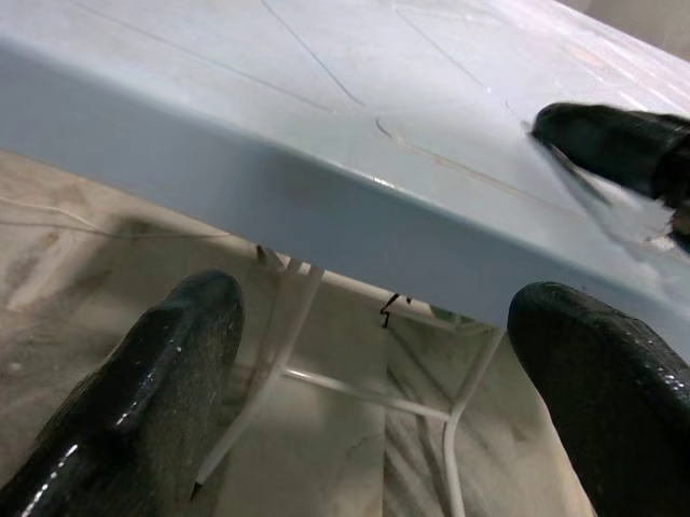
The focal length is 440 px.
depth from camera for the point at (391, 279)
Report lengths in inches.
6.1 in.
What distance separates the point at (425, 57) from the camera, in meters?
Roughly 0.253 m.
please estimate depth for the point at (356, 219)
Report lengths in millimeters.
Depth: 143 mm.
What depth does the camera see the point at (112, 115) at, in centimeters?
12.8 cm or so.
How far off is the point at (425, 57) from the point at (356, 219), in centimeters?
It's about 15.7 cm.
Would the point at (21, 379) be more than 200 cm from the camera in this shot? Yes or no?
no
